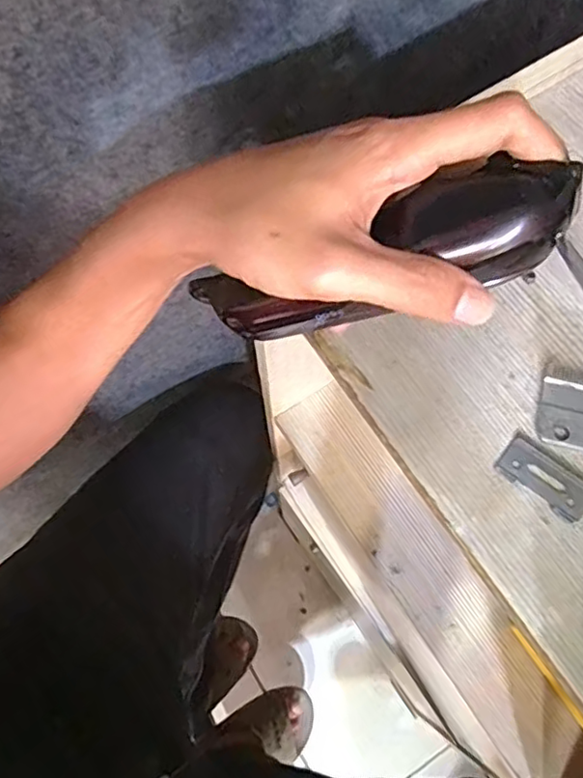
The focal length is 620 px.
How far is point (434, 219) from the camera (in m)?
0.253
